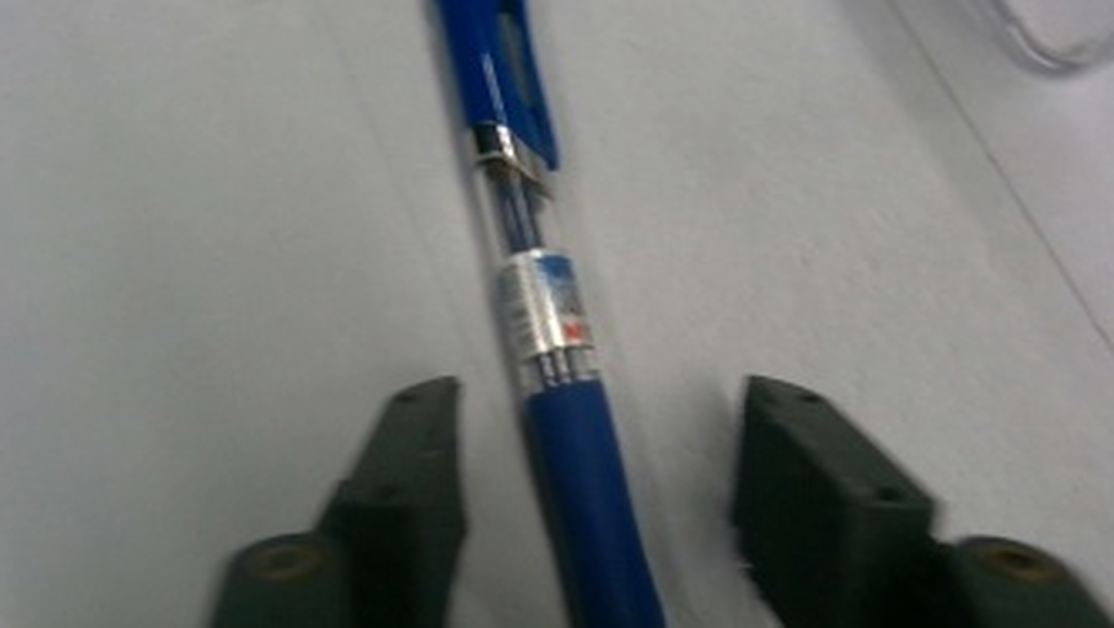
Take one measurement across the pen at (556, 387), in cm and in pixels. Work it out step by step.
Physical size ≈ 1.1 cm
Edges: (523, 395), (598, 378)
Size in the image = √((598 - 523)² + (395 - 378)²) = 77 px
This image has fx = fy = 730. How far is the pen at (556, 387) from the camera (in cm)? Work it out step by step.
Distance from the camera = focal length × physical size / size in the image = 730 × 1.1 / 77 = 10.4 cm
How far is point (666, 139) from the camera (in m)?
0.122
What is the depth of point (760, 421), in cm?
8.4
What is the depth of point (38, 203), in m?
0.121
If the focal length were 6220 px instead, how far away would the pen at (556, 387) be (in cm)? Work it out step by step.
Distance from the camera = focal length × physical size / size in the image = 6220 × 1.1 / 77 = 88.9 cm
